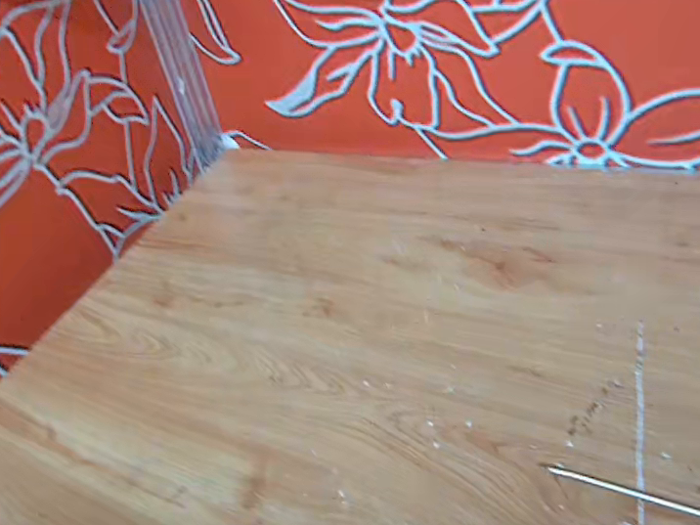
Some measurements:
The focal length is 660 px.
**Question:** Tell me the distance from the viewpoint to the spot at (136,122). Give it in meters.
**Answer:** Depth: 0.832 m.

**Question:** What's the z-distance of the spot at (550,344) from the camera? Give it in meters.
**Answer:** 0.536 m, roughly.

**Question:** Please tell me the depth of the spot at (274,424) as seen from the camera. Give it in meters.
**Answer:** It's about 0.526 m away.

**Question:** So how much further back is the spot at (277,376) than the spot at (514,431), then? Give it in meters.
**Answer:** Approximately 0.080 m.

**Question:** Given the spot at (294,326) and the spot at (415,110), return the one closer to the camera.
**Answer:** It's the spot at (294,326).

